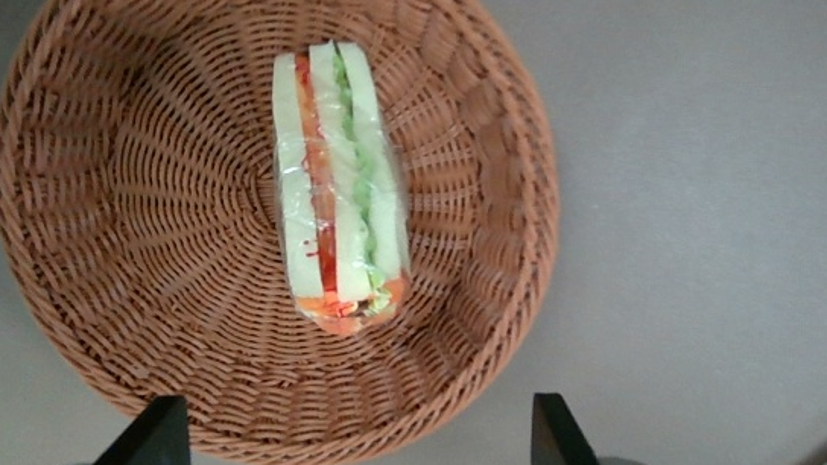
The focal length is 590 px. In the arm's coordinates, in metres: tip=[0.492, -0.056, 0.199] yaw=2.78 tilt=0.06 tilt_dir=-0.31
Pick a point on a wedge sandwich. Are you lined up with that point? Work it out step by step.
Wedge sandwich: pixel (338, 190)
Spot straight below the gripper: (432, 249)
Gap right in the image: about -0.034 m
Gap up in the image: about 0.047 m
Image right, in the arm's axes = (cos(yaw), sin(yaw)) = (cos(2.78), sin(2.78)) = (-0.935, 0.354)
Image up, in the arm's axes = (-sin(yaw), cos(yaw)) = (-0.354, -0.935)
Move = gap right * image right + gap up * image up = -0.034 * (-0.935, 0.354) + 0.047 * (-0.354, -0.935) = (0.015, -0.056) m
New position = tip + move = (0.492, -0.056) + (0.015, -0.056) = (0.507, -0.112) m
Distance to move = sqrt(0.015^2 + (-0.056)^2) = 0.058 m
Lined up (within 0.02 m)? 0.058 >= 0.02, so no
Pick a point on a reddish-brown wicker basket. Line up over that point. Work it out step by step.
Reddish-brown wicker basket: pixel (128, 294)
Spot straight below the gripper: (432, 249)
Gap right in the image: about -0.182 m
Gap up in the image: about -0.027 m
Image right, in the arm's axes = (cos(yaw), sin(yaw)) = (cos(2.78), sin(2.78)) = (-0.935, 0.354)
Image up, in the arm's axes = (-sin(yaw), cos(yaw)) = (-0.354, -0.935)
Move = gap right * image right + gap up * image up = -0.182 * (-0.935, 0.354) + (-0.027) * (-0.354, -0.935) = (0.180, -0.039) m
New position = tip + move = (0.492, -0.056) + (0.180, -0.039) = (0.672, -0.095) m
Distance to move = sqrt(0.180^2 + (-0.039)^2) = 0.184 m
Lined up before moving (within 0.02 m)? 0.184 >= 0.02, so no
